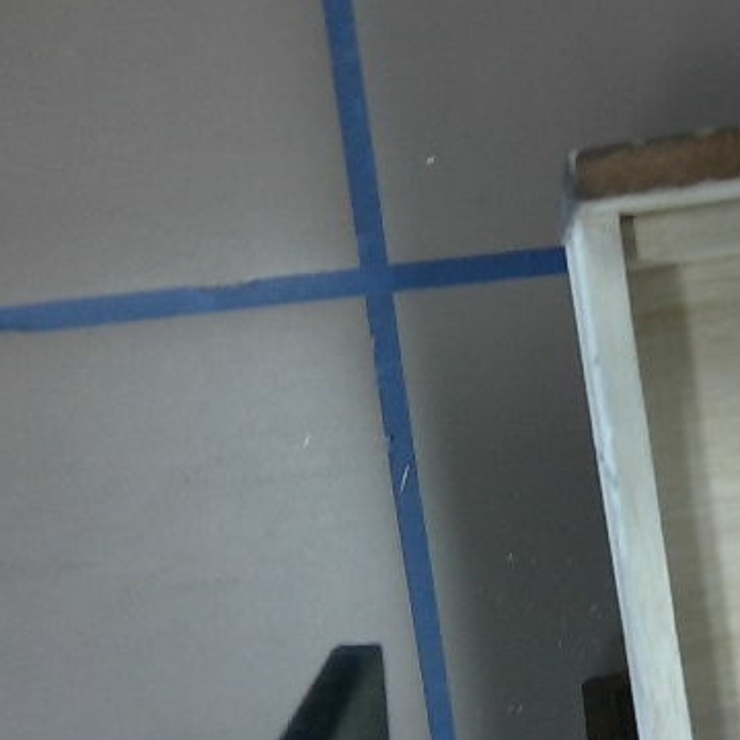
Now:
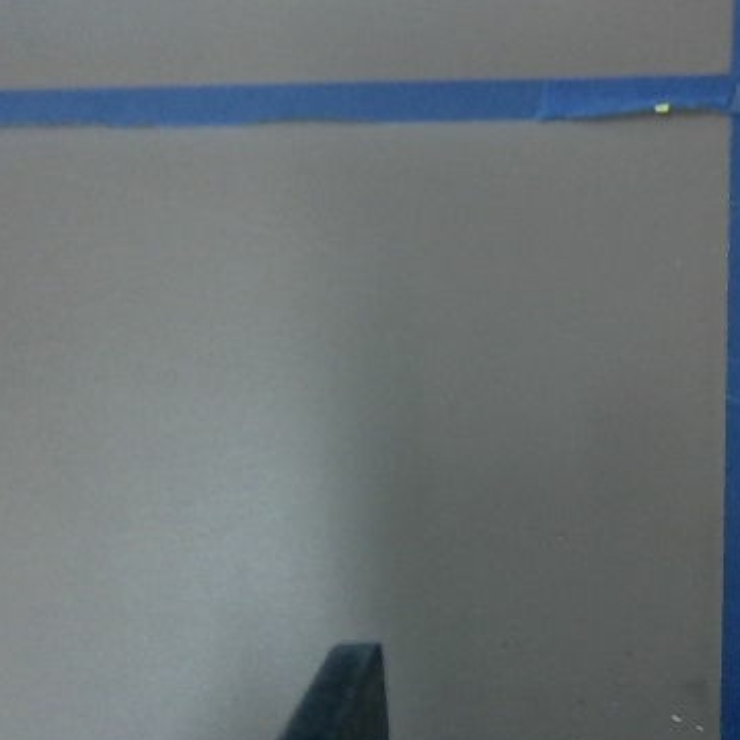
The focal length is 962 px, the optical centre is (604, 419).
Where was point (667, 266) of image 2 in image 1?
out of view
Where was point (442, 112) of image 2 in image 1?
out of view
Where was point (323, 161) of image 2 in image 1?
out of view
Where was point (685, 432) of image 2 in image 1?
out of view
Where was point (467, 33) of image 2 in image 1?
out of view
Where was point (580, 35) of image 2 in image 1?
out of view
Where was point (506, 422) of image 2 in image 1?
out of view
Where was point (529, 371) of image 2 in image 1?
out of view
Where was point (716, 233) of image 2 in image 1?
out of view
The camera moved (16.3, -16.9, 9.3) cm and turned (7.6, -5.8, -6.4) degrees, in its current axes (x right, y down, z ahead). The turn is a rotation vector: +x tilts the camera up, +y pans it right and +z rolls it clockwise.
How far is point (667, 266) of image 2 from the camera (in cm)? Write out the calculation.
Match in image 1: out of view, so can't triangulate
Depth by eye ~ 23.4 cm
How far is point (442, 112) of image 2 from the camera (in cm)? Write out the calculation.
Match in image 1: out of view, so can't triangulate
Depth by eye ~ 23.1 cm
